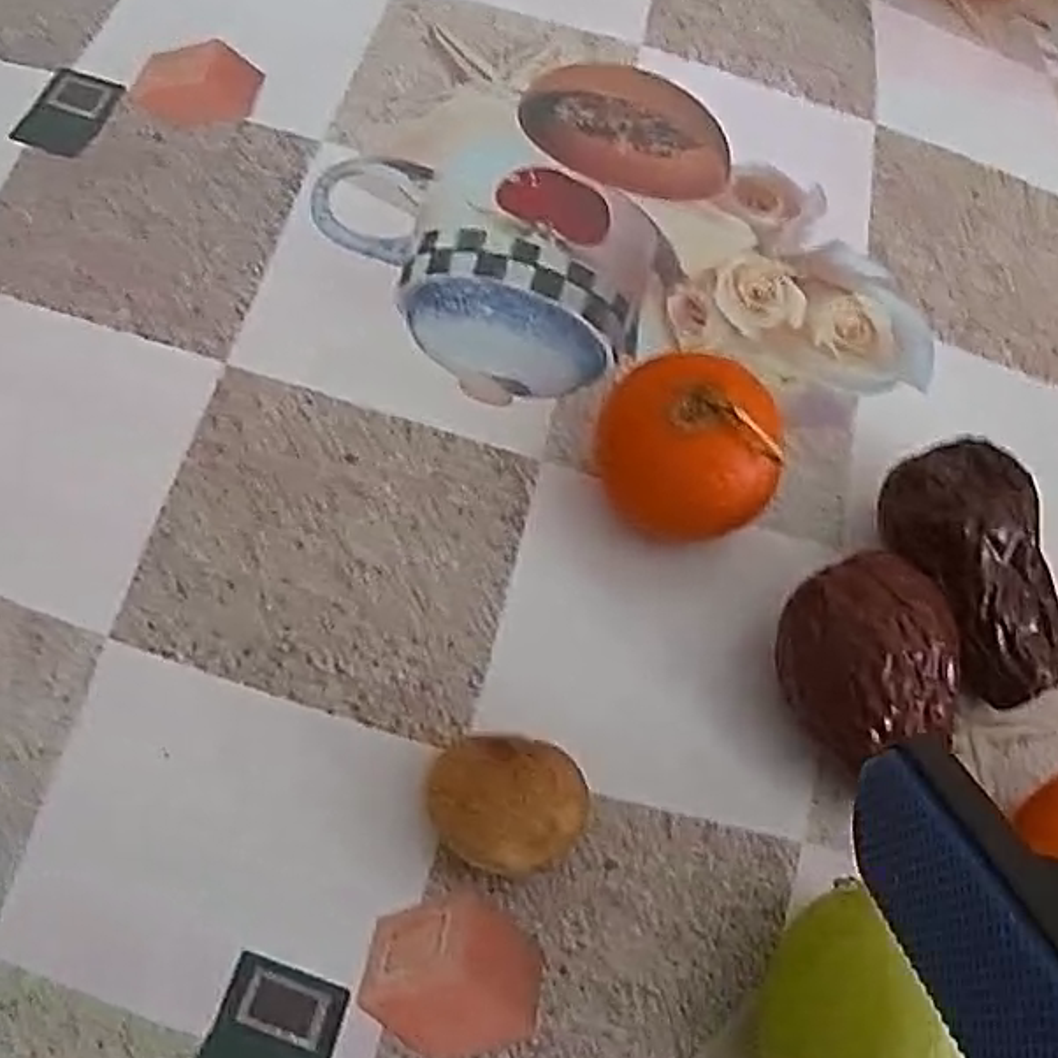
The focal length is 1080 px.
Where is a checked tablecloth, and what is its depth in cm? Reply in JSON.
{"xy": [65, 447], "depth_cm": 20.5}
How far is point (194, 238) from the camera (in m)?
0.232
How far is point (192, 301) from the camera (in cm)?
22.5
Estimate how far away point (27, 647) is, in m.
0.186
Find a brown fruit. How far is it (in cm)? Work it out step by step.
Position in the image: (508, 802)
Endpoints: (424, 807), (591, 807)
Size in the image = 591 - 424 = 167 px
Physical size ≈ 2.7 cm
Distance = focal length · physical size / size in the image = 1080 · 2.7 / 167 = 17.5 cm
